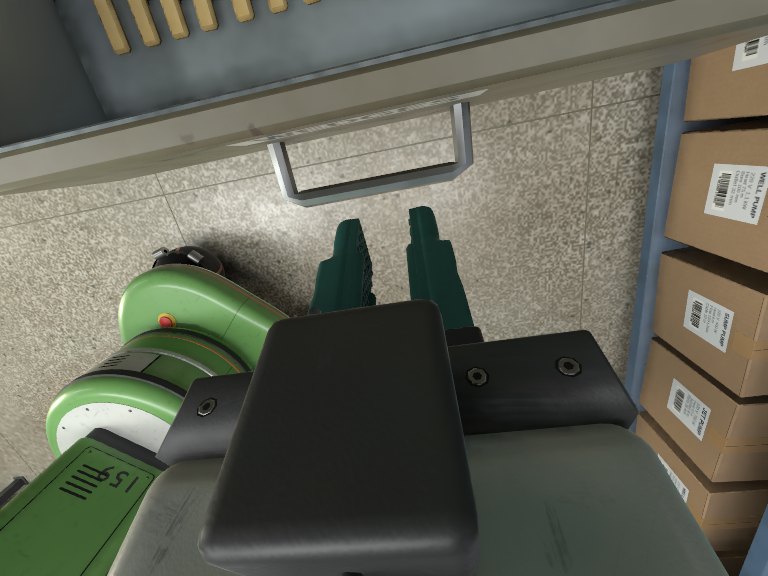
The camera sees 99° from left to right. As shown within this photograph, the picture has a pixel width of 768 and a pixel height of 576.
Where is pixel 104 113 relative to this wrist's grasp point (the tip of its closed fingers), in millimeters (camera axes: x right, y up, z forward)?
(-213, 108, 90)

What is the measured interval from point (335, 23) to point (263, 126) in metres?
0.124

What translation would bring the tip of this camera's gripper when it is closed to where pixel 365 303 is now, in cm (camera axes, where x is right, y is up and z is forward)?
(-1.0, -3.0, -2.4)

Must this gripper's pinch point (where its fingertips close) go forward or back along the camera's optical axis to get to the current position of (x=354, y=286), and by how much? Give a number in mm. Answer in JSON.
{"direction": "back", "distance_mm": 43}

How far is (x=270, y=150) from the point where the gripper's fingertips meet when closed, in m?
0.116

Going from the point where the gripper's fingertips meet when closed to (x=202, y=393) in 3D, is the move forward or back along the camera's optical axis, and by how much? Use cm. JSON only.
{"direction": "back", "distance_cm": 7.8}

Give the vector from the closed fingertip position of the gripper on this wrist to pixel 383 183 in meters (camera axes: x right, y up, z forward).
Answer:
(-0.003, 0.045, 0.060)

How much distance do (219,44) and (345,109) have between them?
153 mm

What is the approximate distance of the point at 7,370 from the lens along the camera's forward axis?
128.9cm

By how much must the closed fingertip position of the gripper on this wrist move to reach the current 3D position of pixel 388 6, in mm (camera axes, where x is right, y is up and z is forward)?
(0, 158, 55)

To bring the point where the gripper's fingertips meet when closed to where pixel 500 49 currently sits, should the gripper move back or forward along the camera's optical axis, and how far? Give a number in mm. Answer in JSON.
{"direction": "back", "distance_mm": 23}

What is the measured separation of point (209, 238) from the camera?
3.355ft

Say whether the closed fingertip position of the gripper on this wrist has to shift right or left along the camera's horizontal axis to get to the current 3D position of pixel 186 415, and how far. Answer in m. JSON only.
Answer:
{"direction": "left", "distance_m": 0.048}

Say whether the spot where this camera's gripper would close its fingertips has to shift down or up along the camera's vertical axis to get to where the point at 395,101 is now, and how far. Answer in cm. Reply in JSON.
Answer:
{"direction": "up", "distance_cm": 5.8}

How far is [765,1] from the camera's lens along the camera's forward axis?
0.123 m

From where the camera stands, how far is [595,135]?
850 millimetres

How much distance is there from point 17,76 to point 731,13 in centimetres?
35.6

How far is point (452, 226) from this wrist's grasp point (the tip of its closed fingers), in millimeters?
847

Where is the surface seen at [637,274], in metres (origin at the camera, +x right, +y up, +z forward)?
(0.766, 0.041, 0.990)

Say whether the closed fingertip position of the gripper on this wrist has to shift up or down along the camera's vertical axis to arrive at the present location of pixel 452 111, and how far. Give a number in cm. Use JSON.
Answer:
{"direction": "up", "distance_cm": 8.4}
